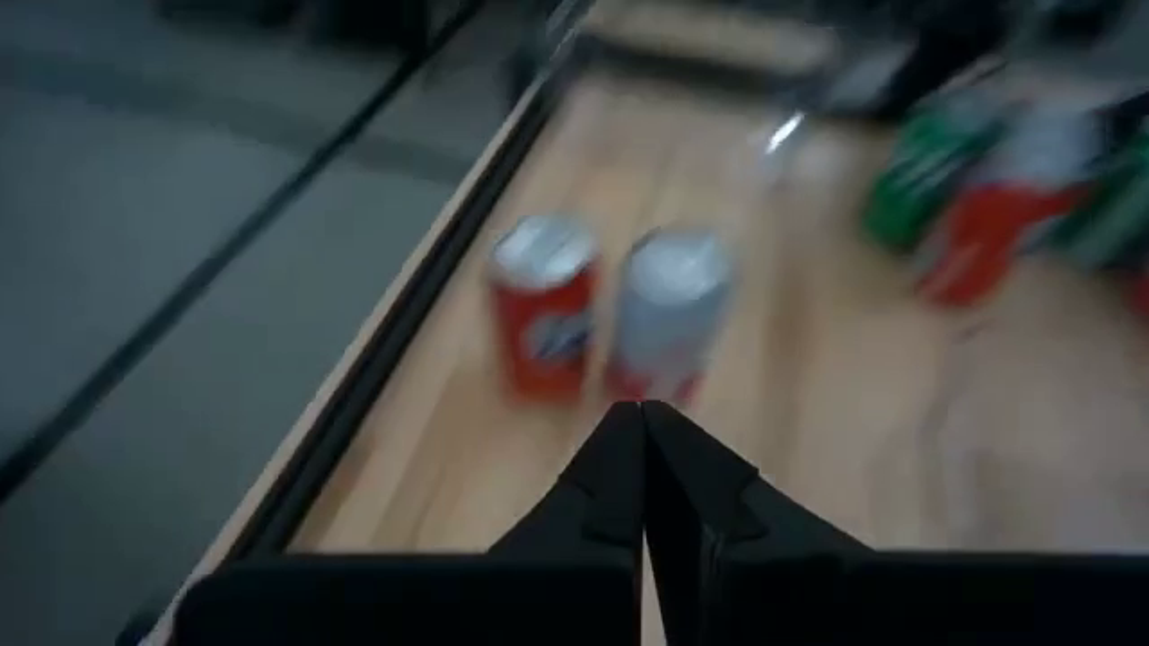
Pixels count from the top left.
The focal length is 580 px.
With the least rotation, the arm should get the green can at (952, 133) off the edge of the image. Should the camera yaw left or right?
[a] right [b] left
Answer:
[b] left
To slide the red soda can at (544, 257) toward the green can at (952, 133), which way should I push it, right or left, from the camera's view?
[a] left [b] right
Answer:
[b] right
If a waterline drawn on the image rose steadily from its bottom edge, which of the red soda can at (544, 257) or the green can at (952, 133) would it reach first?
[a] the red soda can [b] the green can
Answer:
[a] the red soda can
